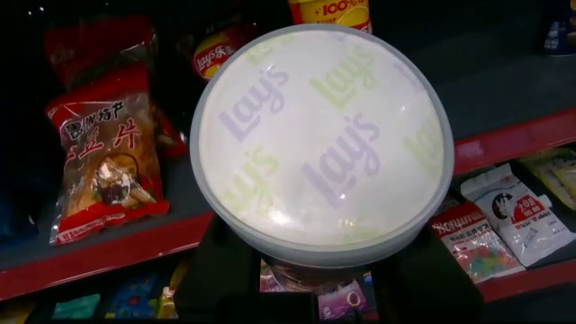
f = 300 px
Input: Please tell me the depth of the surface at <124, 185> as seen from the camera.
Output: Approx. 41.2 centimeters
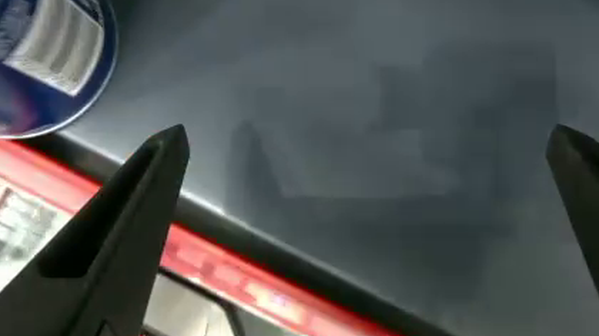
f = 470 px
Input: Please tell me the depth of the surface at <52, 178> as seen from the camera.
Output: Approx. 17.5 centimeters
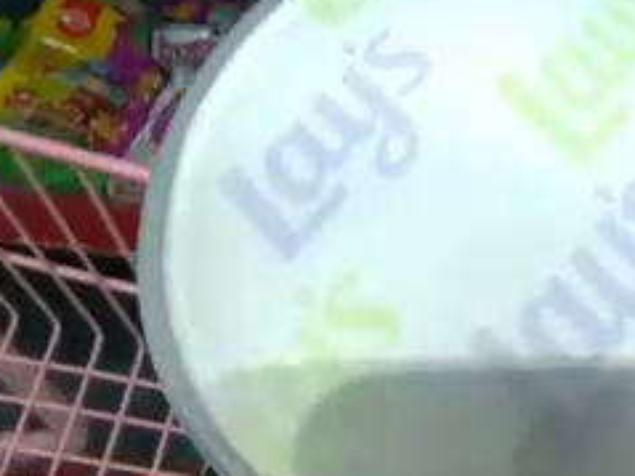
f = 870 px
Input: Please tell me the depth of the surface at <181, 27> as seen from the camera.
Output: Approx. 70.9 centimeters
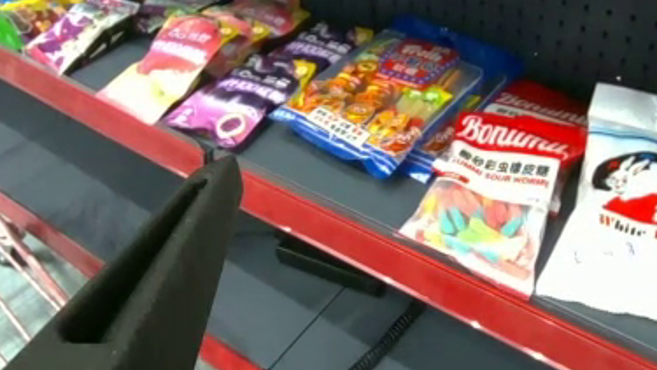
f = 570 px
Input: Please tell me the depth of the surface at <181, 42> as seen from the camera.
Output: Approx. 75.5 centimeters
